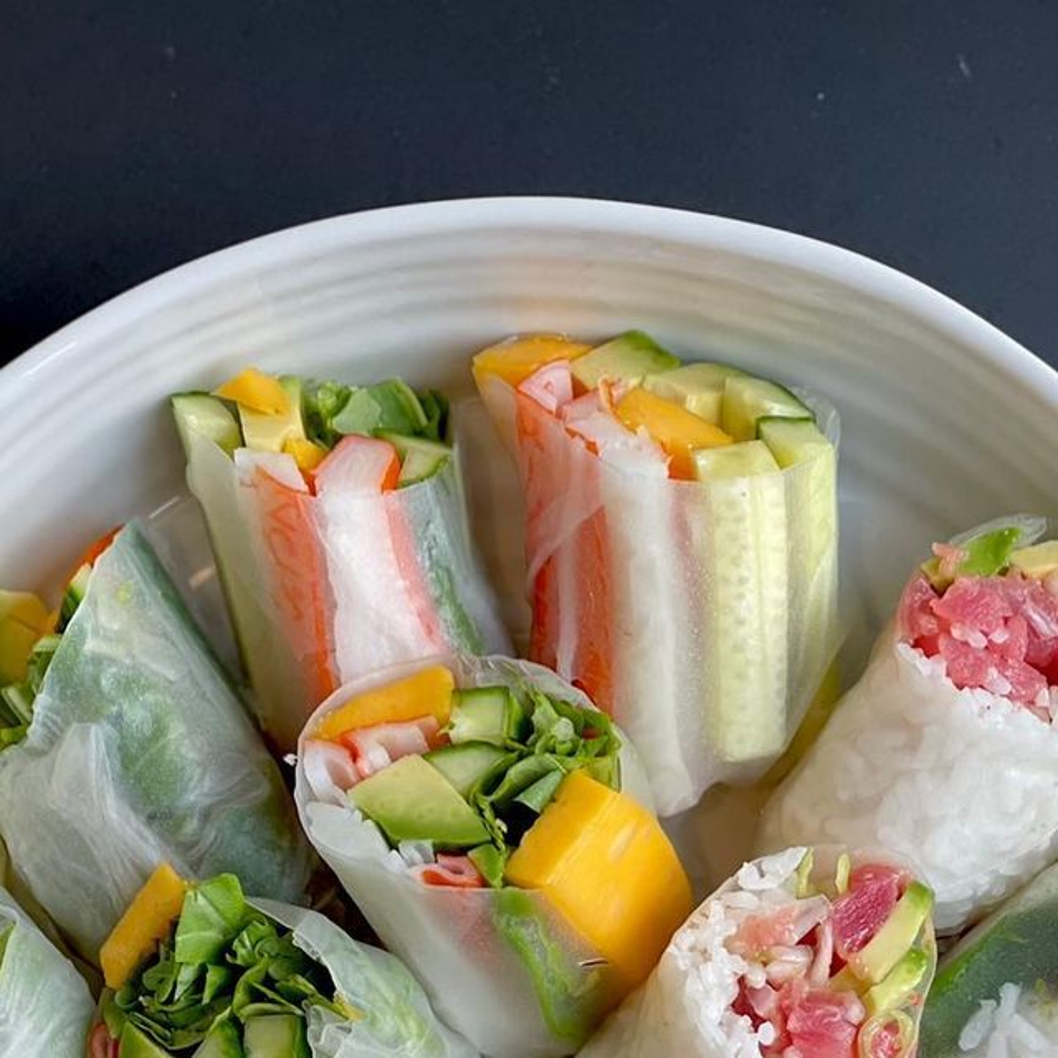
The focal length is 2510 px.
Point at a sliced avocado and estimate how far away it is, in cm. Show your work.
Location: (419, 805)
Endpoints: (359, 782), (488, 835)
Size in pixels = sqrt((488 - 359)**2 + (835 - 782)**2) = 139 px
True size ~ 1.9 cm
Depth = focal length * true size / size in pixels = 2510 * 1.9 / 139 = 34.3 cm
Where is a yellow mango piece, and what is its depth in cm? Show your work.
Location: (605, 873)
Endpoints: (556, 794), (660, 956)
Size in pixels = sqrt((660 - 556)**2 + (956 - 794)**2) = 193 px
True size ~ 2.6 cm
Depth = focal length * true size / size in pixels = 2510 * 2.6 / 193 = 33.8 cm
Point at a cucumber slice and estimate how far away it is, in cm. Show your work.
Location: (744, 614)
Endpoints: (741, 445), (748, 762)
Size in pixels = sqrt((748 - 741)**2 + (762 - 445)**2) = 317 px
True size ~ 4.6 cm
Depth = focal length * true size / size in pixels = 2510 * 4.6 / 317 = 36.4 cm
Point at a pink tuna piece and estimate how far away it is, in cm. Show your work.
Location: (865, 906)
Endpoints: (837, 953), (886, 867)
Size in pixels = sqrt((886 - 837)**2 + (953 - 867)**2) = 99 px
True size ~ 1.3 cm
Depth = focal length * true size / size in pixels = 2510 * 1.3 / 99 = 33.0 cm
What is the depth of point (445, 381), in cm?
38.2
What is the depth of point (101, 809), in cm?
34.8
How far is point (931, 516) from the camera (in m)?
0.381
